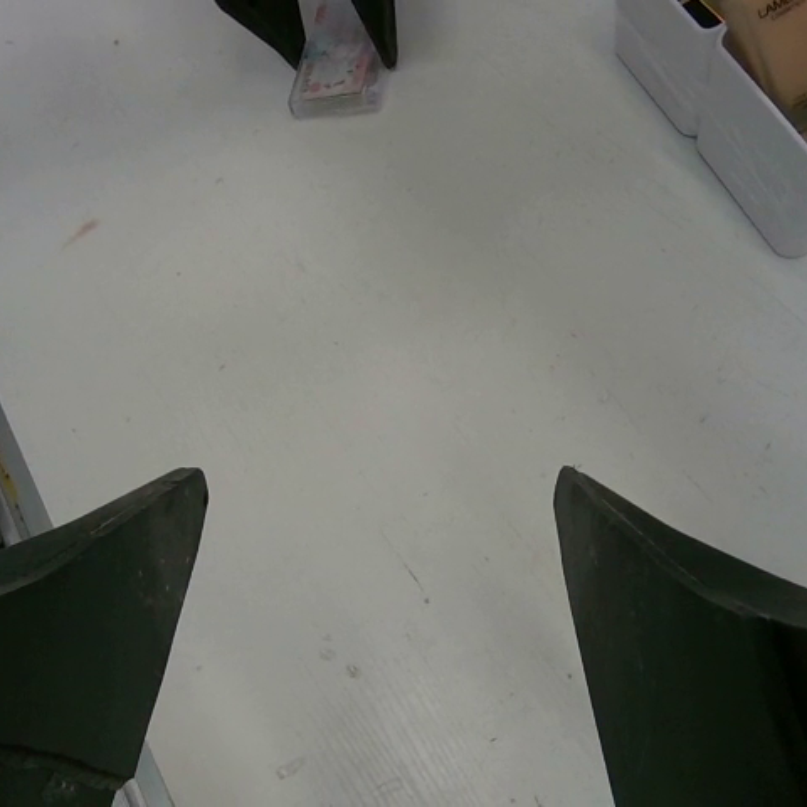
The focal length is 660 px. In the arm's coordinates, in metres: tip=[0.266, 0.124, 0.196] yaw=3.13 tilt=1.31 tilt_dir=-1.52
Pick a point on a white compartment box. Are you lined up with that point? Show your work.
White compartment box: pixel (804, 202)
Going straight down, the gripper lands at: (477, 599)
Error right in the image ≈ 0.160 m
Error up in the image ≈ 0.163 m
Image right, in the arm's axes = (cos(yaw), sin(yaw)) = (cos(3.13), sin(3.13)) = (-1.000, 0.012)
Image up, in the arm's axes = (-sin(yaw), cos(yaw)) = (-0.012, -1.000)
Move = error right × image right + error up × image up = 0.160 × (-1.000, 0.012) + 0.163 × (-0.012, -1.000) = (-0.162, -0.161) m
New position = tip + move = (0.266, 0.124) + (-0.162, -0.161) = (0.104, -0.037) m
Distance to move = √((-0.162)² + (-0.161)²) = 0.228 m
Lined up (within 0.02 m)? 0.228 ≥ 0.02, so no
